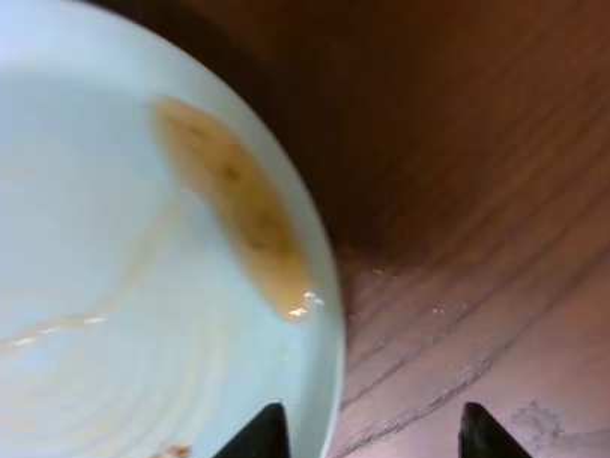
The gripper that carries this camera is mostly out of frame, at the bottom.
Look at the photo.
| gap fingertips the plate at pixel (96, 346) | 10.3 centimeters. |
